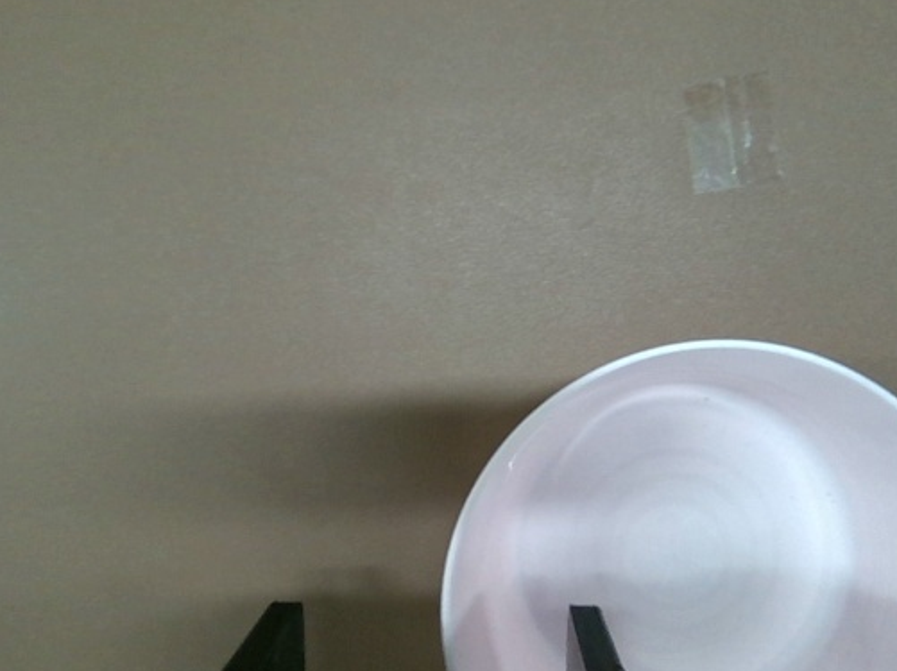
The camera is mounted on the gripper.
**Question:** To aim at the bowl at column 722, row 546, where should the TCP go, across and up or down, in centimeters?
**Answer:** It needs 7.8 cm to the right and 1.2 cm up.

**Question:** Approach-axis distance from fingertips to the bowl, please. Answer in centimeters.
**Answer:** 2.8 cm forward.

